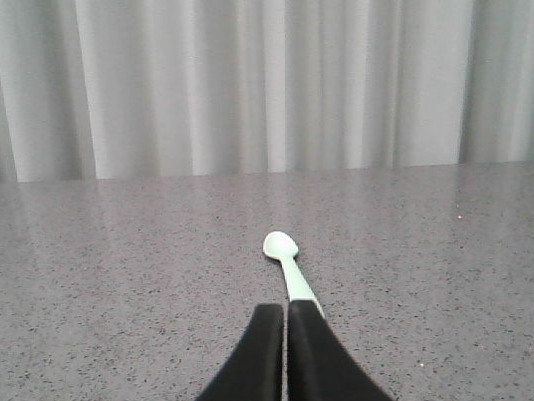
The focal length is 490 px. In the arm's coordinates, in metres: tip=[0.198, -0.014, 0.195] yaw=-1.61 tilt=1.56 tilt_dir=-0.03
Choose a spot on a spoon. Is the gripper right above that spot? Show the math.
Spoon: pixel (280, 246)
Spot straight below the gripper: below the image
Gap right in the image: about 0.002 m
Gap up in the image: about 0.317 m
Image right, in the arm's axes = (cos(yaw), sin(yaw)) = (cos(-1.61), sin(-1.61)) = (-0.039, -0.999)
Image up, in the arm's axes = (-sin(yaw), cos(yaw)) = (0.999, -0.039)
Move = gap right * image right + gap up * image up = 0.002 * (-0.039, -0.999) + 0.317 * (0.999, -0.039) = (0.317, -0.014) m
Target = tip + move = (0.198, -0.014) + (0.317, -0.014) = (0.515, -0.028) m
Distance to move = sqrt(0.317^2 + (-0.014)^2) = 0.317 m
Lined up (within 0.02 m)? 0.317 >= 0.02, so no
